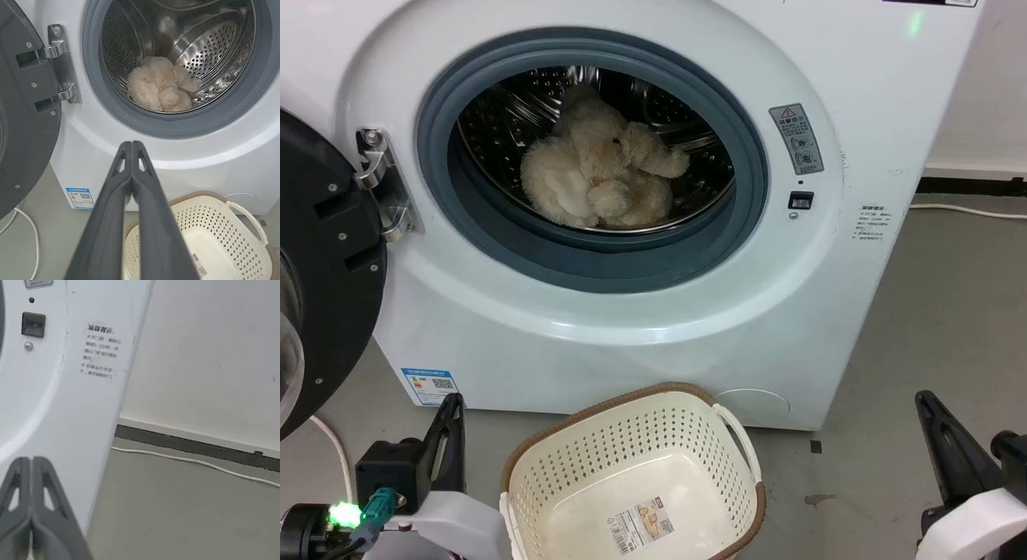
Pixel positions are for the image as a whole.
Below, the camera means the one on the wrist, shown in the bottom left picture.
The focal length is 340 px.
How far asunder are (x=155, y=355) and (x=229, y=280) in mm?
206

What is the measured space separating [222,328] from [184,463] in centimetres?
35.0

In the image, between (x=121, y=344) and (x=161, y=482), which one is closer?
(x=121, y=344)

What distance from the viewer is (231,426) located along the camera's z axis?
3.163ft

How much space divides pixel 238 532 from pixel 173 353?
431 mm

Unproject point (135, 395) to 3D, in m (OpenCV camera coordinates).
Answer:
(-0.015, -0.066, 0.928)

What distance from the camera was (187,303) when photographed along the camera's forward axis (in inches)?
31.82

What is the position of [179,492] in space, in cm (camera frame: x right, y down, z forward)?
(9.2, 17.7, 88.1)

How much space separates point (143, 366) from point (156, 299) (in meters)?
0.16

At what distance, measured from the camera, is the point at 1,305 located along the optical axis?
1.004 ft

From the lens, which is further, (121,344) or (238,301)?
(238,301)

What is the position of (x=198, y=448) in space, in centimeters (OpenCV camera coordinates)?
(14.8, 7.9, 99.7)

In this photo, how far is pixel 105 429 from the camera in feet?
1.13

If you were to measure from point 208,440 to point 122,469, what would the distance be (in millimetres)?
240

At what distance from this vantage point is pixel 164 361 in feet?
2.89

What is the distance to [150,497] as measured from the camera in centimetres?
84.3

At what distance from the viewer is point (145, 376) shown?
0.90m

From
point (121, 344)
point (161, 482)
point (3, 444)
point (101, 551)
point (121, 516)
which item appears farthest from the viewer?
point (161, 482)

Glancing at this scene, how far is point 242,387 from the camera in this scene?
2.985 ft

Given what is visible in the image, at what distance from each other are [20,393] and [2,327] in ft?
0.23

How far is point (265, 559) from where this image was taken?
0.78 m

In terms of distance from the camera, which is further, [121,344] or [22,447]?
[22,447]

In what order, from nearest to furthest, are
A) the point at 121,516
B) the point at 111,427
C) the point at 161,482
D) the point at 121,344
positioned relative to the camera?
the point at 121,344 → the point at 111,427 → the point at 121,516 → the point at 161,482
